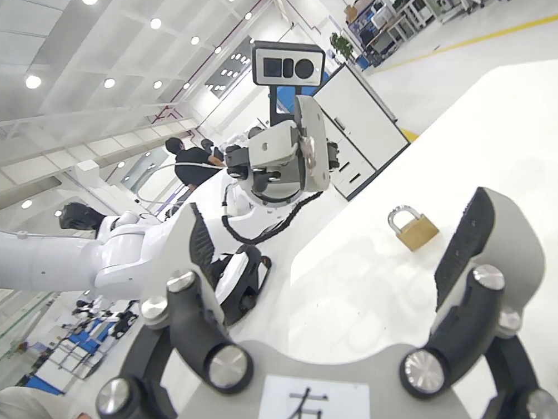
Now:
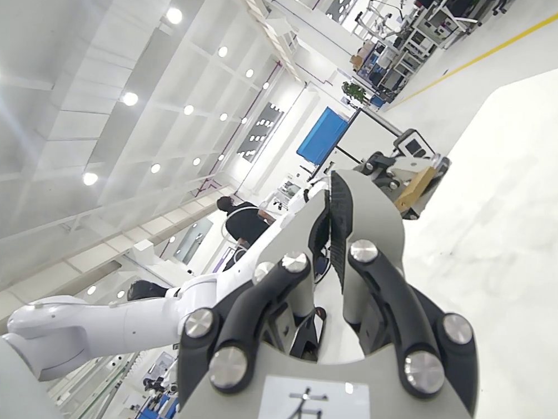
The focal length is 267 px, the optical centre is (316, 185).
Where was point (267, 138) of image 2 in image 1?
[240, 75]
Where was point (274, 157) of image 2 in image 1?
[245, 97]
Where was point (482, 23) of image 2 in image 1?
[485, 5]
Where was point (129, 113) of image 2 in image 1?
[86, 13]
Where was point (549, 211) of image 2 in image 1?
[531, 210]
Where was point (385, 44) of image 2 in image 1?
[385, 2]
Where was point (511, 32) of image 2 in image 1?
[509, 22]
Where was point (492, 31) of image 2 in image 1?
[491, 17]
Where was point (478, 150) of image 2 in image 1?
[463, 130]
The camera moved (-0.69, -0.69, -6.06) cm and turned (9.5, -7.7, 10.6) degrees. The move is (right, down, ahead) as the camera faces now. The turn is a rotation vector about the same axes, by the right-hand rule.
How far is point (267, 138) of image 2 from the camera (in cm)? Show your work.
Match in image 1: (240, 75)
Lens distortion: small
Corrected for the turn = (240, 75) rotated by (-9.5, 7.7, -10.6) degrees = (267, 137)
Disparity in y = 137 − 138 = -1 px, too small to triangulate
Depth by eye ≈ 666.8 cm
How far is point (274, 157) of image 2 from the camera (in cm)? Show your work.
Match in image 1: (245, 97)
Lens distortion: small
Corrected for the turn = (245, 97) rotated by (-9.5, 7.7, -10.6) degrees = (274, 156)
Disparity in y = 156 − 157 = -1 px, too small to triangulate
Depth by eye ≈ 653.5 cm
